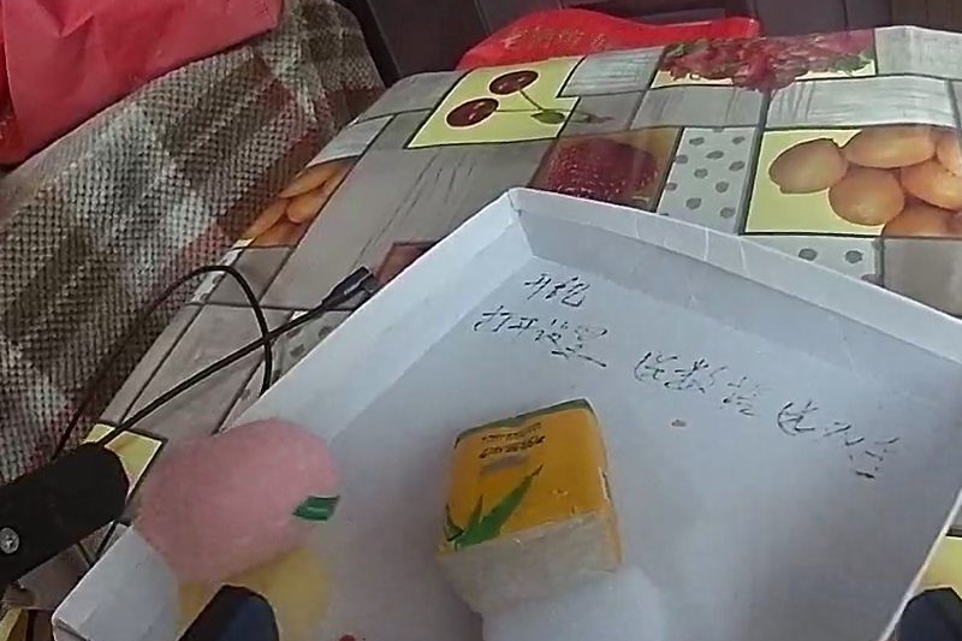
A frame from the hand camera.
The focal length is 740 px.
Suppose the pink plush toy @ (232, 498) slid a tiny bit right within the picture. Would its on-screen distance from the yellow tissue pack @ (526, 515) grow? no
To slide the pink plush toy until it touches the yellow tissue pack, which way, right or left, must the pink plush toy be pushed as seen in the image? right
